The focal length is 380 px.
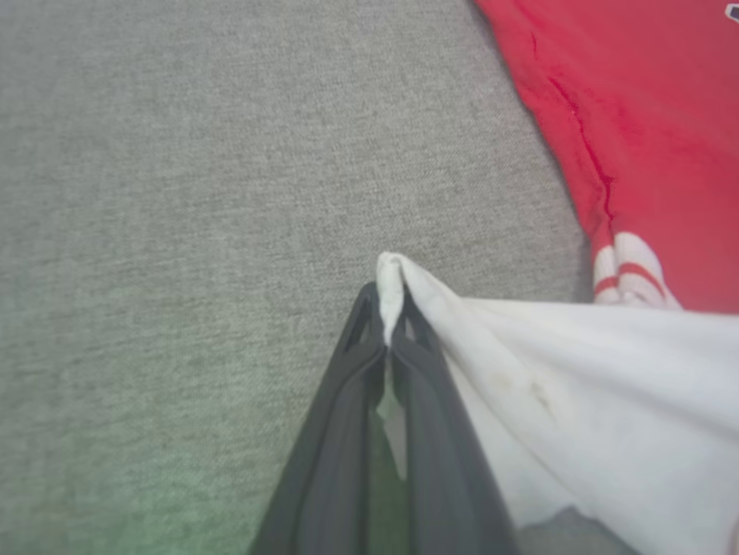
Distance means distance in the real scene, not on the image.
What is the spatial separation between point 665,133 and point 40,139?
0.696 feet

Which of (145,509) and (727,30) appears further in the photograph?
(727,30)

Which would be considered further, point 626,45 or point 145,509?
point 626,45

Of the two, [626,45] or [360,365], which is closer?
[360,365]

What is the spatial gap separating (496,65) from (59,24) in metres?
0.178

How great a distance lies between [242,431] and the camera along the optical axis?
0.293 ft

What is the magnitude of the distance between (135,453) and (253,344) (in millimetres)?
34

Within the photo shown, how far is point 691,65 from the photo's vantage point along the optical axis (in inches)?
5.49

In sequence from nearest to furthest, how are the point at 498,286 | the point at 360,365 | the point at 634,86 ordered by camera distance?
the point at 360,365 → the point at 498,286 → the point at 634,86

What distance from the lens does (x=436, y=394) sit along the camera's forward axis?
68mm

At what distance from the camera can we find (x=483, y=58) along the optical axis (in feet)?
0.454

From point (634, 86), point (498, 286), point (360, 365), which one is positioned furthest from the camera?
point (634, 86)

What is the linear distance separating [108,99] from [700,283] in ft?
0.651

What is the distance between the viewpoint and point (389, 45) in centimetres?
14.2

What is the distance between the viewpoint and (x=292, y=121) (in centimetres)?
12.5

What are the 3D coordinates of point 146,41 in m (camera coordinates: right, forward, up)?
(-0.086, 0.146, 0.091)

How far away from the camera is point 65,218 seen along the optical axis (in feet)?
0.366

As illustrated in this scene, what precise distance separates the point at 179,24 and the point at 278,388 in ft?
0.493

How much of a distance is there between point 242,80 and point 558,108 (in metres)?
0.112

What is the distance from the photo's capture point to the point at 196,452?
0.088 meters

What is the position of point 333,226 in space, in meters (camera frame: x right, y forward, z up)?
(-0.010, 0.109, 0.015)

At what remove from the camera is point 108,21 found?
0.153 metres

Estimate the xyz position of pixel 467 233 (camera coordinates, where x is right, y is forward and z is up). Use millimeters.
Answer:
(29, 107, 13)
